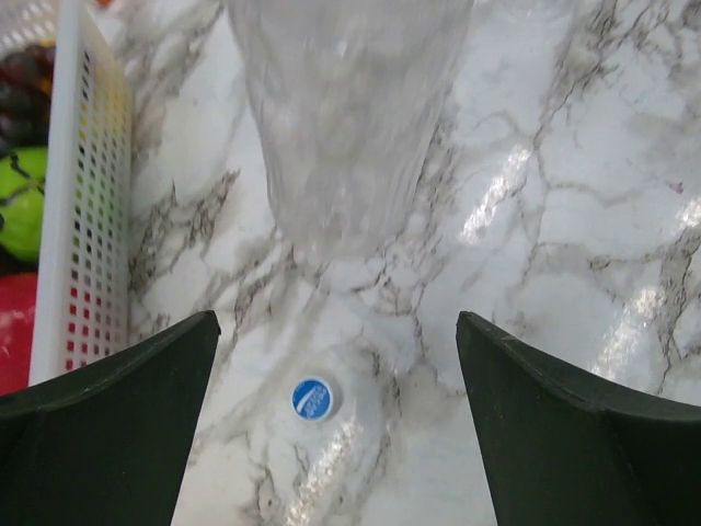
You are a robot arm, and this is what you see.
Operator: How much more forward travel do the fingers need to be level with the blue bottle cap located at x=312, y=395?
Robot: About 3.0 cm.
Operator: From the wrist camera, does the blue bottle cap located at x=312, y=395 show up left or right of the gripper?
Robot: Left.
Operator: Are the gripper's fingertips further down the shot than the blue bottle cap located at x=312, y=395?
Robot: No.
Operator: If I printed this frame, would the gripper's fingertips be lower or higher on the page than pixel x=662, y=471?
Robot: Higher.
